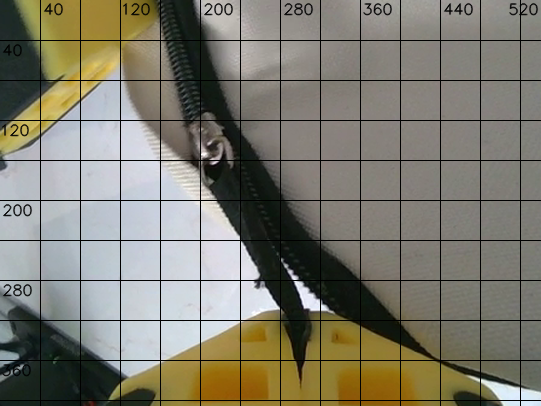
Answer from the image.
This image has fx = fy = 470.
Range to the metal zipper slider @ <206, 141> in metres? 0.121 m.
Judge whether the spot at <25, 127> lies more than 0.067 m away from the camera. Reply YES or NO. YES.
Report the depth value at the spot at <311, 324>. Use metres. 0.086 m.
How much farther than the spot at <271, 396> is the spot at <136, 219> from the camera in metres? 0.233 m.
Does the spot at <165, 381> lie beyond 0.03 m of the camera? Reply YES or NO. YES.
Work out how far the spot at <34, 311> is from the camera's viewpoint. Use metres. 0.465 m.
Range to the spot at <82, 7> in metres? 0.117 m.
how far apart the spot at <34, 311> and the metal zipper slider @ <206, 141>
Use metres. 0.418 m.
